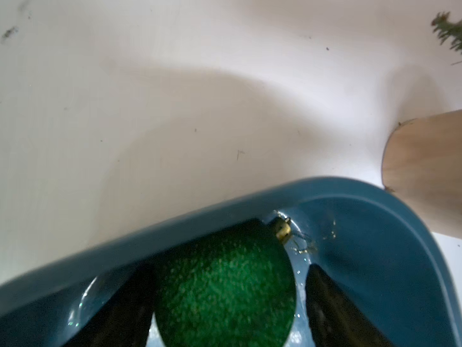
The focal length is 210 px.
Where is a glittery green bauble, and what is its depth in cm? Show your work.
Pixel: (226, 298)
Opposite edges: (159, 283), (294, 283)
Span in pixels = 294 − 159 = 135 px
Real span ≈ 5.4 cm
Distance from the camera = focal length × real span ÷ span in pixels = 210 × 5.4 ÷ 135 = 8.4 cm
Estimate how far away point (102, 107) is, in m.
0.108
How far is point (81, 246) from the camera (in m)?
0.104
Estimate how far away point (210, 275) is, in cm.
8.1
